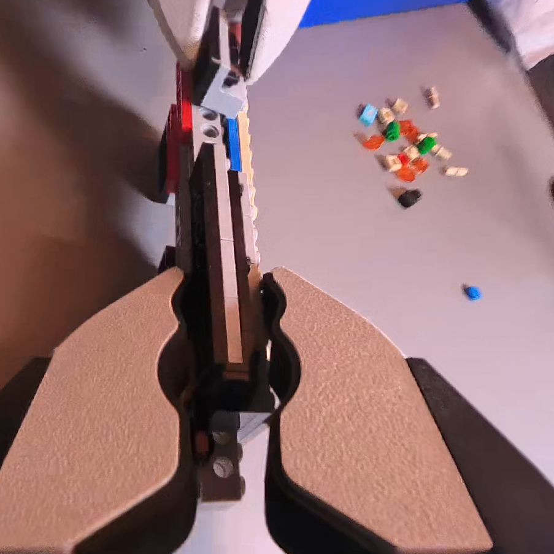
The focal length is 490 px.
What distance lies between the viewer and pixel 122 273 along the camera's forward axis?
179mm

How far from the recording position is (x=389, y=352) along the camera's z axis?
0.098 metres

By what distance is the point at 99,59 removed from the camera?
0.224m

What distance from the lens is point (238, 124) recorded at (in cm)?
16.6

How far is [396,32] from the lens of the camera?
391 millimetres

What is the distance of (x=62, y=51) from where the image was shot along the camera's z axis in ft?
0.708

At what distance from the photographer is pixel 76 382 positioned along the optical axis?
0.084m

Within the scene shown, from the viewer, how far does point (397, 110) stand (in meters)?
0.331
